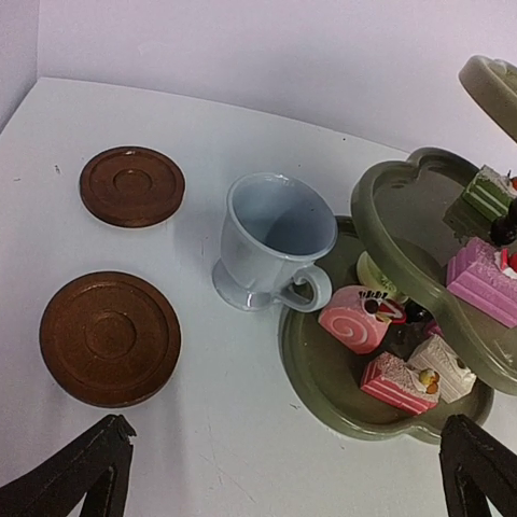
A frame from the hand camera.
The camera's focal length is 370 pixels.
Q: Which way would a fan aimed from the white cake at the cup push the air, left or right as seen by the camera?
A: left
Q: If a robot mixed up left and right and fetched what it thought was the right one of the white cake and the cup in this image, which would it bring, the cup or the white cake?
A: the cup
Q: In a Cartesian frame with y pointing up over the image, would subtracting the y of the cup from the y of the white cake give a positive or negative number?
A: negative
